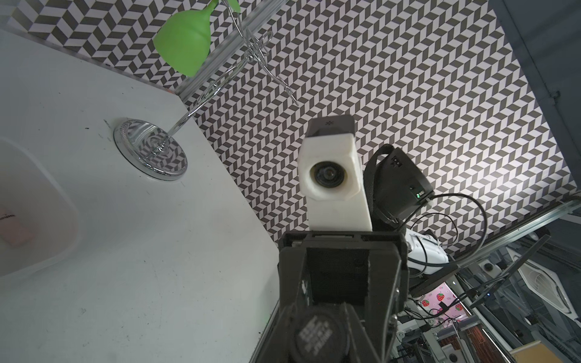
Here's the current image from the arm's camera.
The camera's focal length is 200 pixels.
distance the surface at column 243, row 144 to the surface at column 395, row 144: 54.8 cm
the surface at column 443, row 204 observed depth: 69.3 cm
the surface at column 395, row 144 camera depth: 68.6 cm
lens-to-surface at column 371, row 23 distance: 63.7 cm
